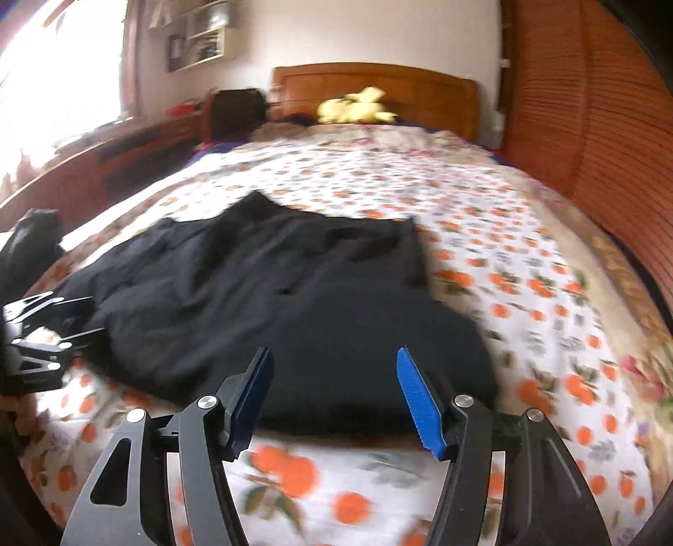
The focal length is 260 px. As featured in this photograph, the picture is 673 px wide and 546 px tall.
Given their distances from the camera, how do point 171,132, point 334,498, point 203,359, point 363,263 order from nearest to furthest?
point 334,498 → point 203,359 → point 363,263 → point 171,132

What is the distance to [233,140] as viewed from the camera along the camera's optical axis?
116.5cm

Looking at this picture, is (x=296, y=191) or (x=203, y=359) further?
(x=296, y=191)

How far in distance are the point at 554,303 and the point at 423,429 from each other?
0.316 meters

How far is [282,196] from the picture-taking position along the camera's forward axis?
0.517 metres

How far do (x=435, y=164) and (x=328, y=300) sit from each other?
0.815 m

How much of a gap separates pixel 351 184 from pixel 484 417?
59.1 centimetres

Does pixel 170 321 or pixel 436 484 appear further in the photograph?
pixel 170 321

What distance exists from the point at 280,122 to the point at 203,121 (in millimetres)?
604

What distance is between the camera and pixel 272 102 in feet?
4.951

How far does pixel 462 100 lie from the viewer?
1.283 meters

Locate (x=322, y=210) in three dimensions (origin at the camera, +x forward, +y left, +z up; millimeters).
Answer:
(448, 26, 134)

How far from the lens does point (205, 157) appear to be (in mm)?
963

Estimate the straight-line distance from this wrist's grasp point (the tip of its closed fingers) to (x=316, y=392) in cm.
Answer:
3.1

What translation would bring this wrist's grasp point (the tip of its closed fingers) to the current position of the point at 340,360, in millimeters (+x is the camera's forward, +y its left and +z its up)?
(31, -1, -12)

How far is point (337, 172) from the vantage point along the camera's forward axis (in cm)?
66.0

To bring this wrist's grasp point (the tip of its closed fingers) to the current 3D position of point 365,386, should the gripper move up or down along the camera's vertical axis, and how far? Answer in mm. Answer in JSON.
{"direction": "down", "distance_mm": 23}

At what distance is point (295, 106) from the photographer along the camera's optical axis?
1505 millimetres

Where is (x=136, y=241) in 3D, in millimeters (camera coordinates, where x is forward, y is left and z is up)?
(320, 326, 71)

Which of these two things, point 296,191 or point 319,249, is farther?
point 296,191

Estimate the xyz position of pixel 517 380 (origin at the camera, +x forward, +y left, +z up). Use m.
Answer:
(0.182, -0.165, -0.088)

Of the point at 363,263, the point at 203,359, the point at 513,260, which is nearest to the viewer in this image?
the point at 203,359

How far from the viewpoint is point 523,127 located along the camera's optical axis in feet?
2.975

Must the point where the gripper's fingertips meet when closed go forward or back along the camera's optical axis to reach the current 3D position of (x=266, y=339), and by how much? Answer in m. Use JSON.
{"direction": "forward", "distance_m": 0.047}

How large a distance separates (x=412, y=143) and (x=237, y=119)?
1021mm

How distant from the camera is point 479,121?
1358 millimetres

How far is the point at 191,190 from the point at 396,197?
0.507 m
